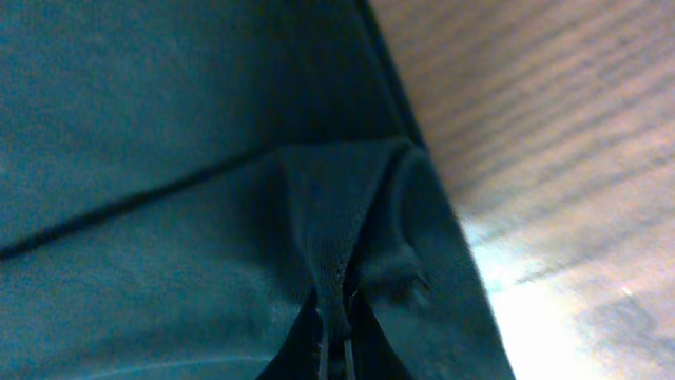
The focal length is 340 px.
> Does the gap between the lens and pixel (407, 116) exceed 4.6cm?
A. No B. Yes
B
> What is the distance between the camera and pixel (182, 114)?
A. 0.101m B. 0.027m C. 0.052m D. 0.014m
A
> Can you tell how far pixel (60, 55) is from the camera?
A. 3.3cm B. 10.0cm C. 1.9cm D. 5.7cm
B
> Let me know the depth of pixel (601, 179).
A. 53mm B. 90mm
B
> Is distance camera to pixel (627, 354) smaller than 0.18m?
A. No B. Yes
B
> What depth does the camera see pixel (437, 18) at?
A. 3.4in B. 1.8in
A
